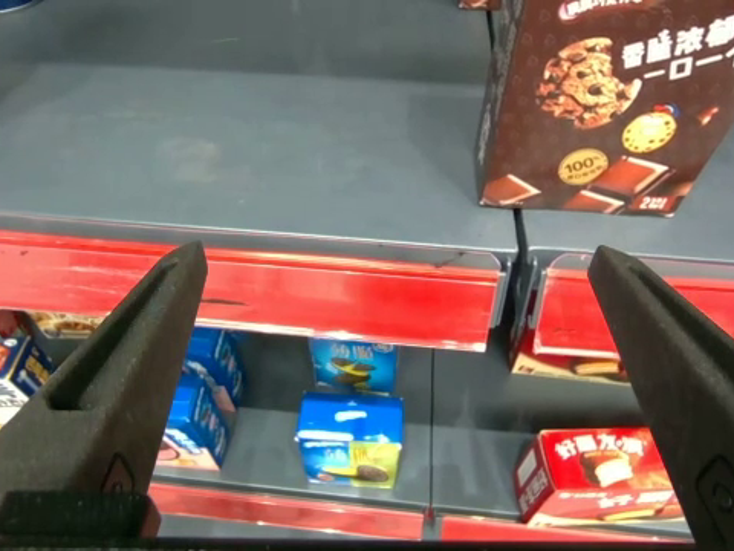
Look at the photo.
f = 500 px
Q1. Quick one: the spot at pixel [48, 502] nearer the lens than the spot at pixel [568, 282]? Answer yes or no.
A1. Yes

Q2. What's the z-distance of the spot at pixel [688, 231] from the camera, in inches?
A2. About 9.0 inches

Q3. Range to the spot at pixel [279, 57], in inches?
A3. About 13.1 inches

Q4. Okay, the spot at pixel [719, 452] versus the spot at pixel [40, 274]: which one's closer to the camera?
A4. The spot at pixel [719, 452]

Q5. the depth at the spot at pixel [250, 381], in inches?
A5. About 24.1 inches

